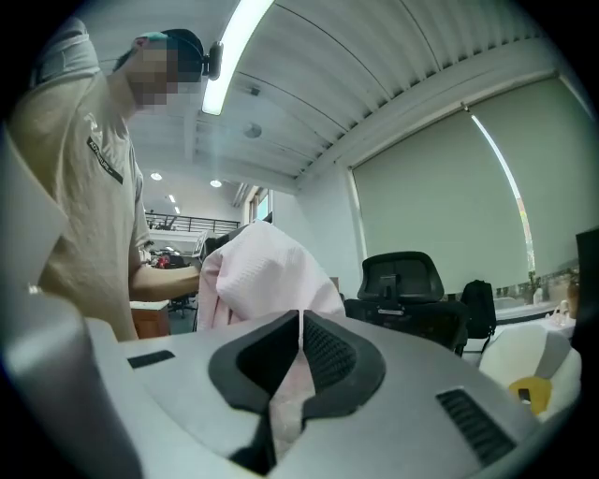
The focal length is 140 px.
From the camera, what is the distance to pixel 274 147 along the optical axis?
6.044 feet

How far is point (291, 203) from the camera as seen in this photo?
2.835 metres

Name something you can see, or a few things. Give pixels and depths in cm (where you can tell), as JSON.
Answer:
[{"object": "black chair", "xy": [405, 281], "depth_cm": 40.4}, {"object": "pink clothing", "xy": [267, 271]}]

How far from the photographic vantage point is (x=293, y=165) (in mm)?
2258

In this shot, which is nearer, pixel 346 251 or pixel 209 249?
pixel 209 249

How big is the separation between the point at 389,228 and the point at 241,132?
2.200 meters

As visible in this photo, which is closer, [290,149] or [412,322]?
[412,322]

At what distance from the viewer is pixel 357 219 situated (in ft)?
5.666

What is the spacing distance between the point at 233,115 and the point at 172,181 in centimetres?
502.5

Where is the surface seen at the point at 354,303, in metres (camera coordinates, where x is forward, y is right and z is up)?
(0.576, 0.239, -0.286)

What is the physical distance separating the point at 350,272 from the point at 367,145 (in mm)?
1643

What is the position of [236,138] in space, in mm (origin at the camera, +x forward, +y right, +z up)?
(1588, -865, 1360)

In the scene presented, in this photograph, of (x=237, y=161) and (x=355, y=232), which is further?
(x=237, y=161)

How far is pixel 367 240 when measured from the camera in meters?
1.707

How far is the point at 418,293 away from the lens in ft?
1.186

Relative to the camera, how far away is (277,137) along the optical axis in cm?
167.8

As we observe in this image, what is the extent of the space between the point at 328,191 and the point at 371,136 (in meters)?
0.939

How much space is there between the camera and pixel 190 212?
4816mm
